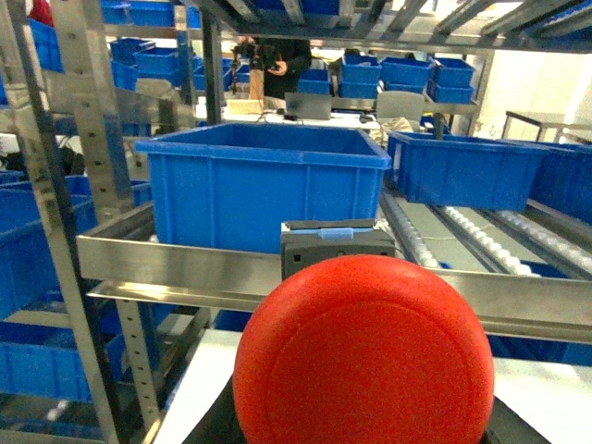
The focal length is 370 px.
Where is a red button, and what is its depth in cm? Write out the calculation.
Position in the image: (364, 351)
Edge pixels: (239, 349), (489, 349)
Span in pixels = 489 − 239 = 250 px
Actual span ≈ 4.6 cm
Distance from the camera = focal length × actual span ÷ span in pixels = 370 × 4.6 ÷ 250 = 6.8 cm
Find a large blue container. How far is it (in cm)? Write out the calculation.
Position in the image: (245, 179)
Edge pixels: (152, 182), (378, 194)
Span in pixels = √((378 − 152)² + (194 − 182)²) = 226 px
Actual span ≈ 31.8 cm
Distance from the camera = focal length × actual span ÷ span in pixels = 370 × 31.8 ÷ 226 = 52.1 cm
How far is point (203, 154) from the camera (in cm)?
49.0
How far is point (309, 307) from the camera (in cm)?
6.5
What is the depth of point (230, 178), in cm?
50.7
